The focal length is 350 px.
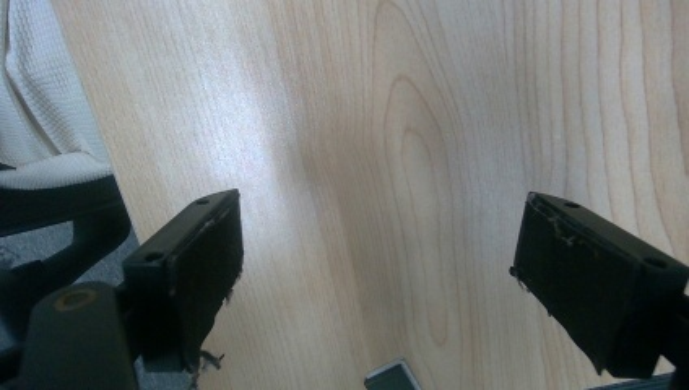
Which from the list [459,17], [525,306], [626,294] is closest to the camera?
[626,294]

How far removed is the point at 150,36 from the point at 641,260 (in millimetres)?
166

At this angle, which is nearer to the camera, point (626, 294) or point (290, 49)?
point (626, 294)

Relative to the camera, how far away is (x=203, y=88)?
5.61 inches

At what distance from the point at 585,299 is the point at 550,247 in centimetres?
1.4

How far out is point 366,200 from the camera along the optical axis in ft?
0.504

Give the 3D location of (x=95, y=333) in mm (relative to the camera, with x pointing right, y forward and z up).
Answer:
(-38, 54, -21)

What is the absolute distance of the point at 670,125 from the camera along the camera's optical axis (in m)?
0.150

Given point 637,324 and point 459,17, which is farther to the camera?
point 459,17

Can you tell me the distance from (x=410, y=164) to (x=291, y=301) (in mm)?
82

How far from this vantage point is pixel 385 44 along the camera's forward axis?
0.141 m

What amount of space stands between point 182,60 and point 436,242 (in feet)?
0.429

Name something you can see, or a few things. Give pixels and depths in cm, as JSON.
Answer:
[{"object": "white knitted cloth", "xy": [41, 90], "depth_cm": 19.1}]

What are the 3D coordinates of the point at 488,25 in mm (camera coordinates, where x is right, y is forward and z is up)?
(58, 140, 68)

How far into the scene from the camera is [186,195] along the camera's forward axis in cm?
15.2

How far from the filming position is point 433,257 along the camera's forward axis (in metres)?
0.160

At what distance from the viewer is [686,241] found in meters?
0.162

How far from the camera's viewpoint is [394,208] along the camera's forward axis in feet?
0.508
